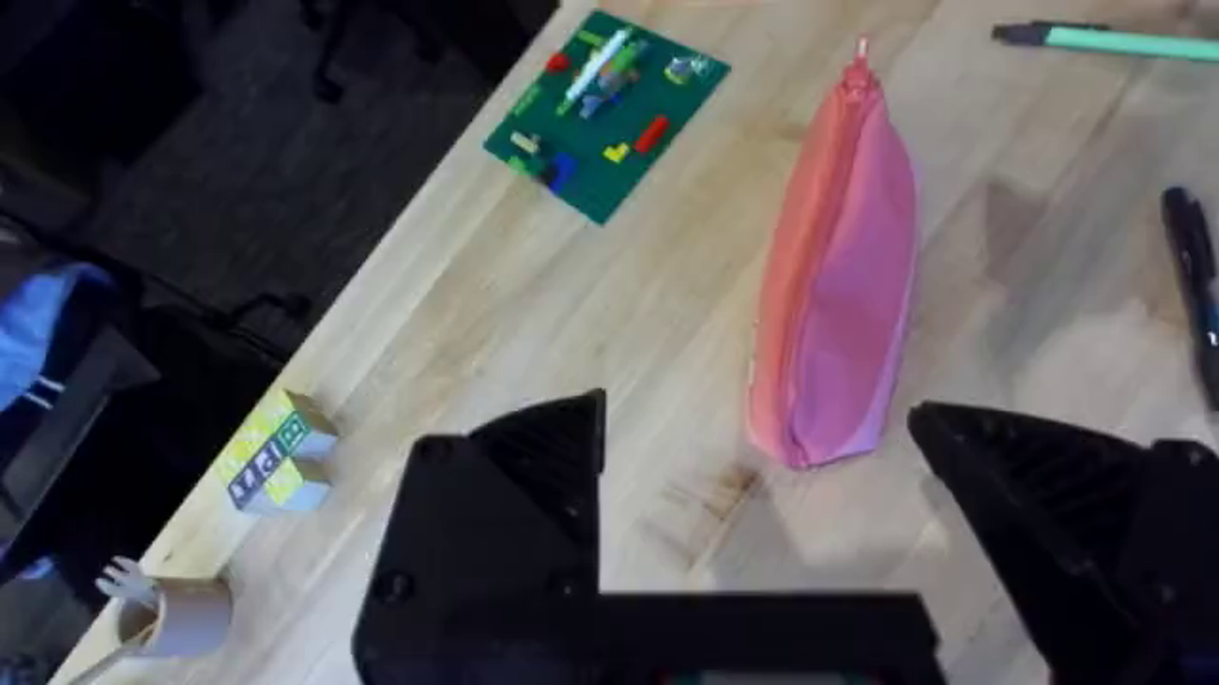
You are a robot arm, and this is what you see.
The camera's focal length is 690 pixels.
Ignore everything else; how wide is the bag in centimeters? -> 8.3 centimetres
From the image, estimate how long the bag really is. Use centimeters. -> 23.4 centimetres
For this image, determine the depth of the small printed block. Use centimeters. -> 56.2 centimetres
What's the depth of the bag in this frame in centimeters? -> 36.1 centimetres
